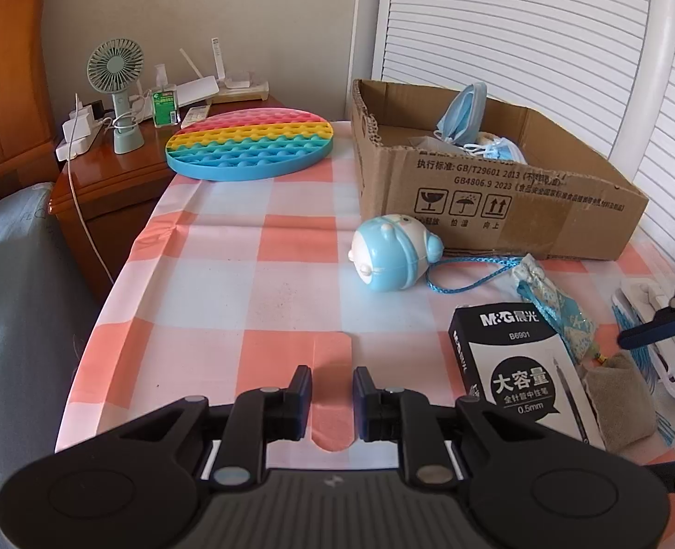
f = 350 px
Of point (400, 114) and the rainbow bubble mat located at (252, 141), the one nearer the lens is the rainbow bubble mat located at (252, 141).
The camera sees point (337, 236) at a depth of 25 cm.
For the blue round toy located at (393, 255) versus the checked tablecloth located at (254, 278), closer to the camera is the blue round toy.
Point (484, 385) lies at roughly 15 cm from the camera.
